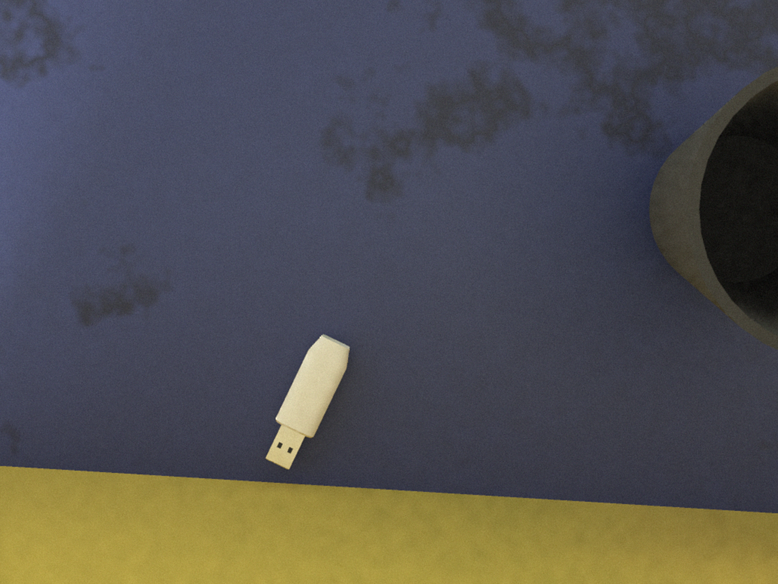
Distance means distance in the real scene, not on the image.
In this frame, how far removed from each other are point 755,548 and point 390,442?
11.7 centimetres

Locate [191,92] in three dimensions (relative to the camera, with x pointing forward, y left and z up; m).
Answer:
(0.458, 0.061, 0.062)

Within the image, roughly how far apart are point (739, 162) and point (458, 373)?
10.9cm

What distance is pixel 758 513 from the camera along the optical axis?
46.2cm

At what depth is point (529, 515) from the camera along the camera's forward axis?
436 mm

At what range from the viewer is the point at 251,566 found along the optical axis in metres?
0.355

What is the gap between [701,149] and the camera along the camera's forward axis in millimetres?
345

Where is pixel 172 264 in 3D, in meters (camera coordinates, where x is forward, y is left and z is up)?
(0.461, 0.068, 0.009)

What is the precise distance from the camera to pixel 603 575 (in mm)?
368

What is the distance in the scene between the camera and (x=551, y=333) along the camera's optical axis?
462 mm

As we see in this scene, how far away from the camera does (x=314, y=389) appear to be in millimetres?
450

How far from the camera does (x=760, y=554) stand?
0.403 metres

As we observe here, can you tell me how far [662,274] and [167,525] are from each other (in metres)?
0.173

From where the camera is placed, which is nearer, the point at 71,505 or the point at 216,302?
the point at 71,505

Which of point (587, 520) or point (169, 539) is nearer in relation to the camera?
point (169, 539)

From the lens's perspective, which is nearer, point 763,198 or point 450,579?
point 450,579

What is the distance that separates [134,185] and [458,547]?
15.7 cm

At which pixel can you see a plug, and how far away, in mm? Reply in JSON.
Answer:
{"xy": [308, 398], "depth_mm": 450}
